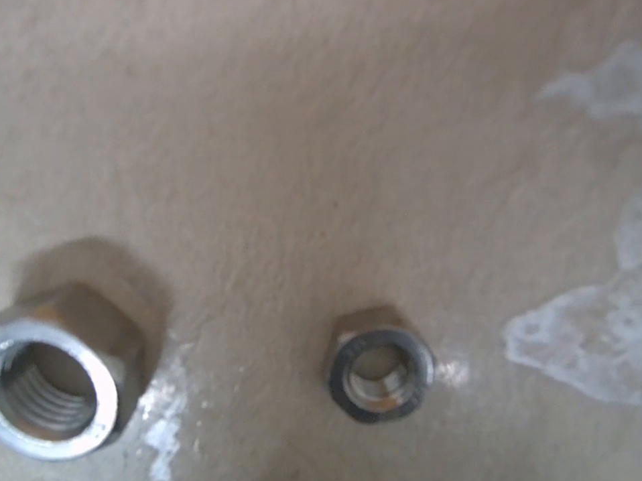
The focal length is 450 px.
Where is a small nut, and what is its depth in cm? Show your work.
Location: (380, 363)
Edge pixels: (363, 310), (393, 419)
Size in pixels = √((393 − 363)² + (419 − 310)²) = 113 px
Real size ≈ 1.9 cm
Distance from the camera = focal length × real size ÷ size in pixels = 450 × 1.9 ÷ 113 = 7.6 cm
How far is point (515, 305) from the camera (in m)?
0.080
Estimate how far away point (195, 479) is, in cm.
9.3
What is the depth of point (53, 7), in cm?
6.5
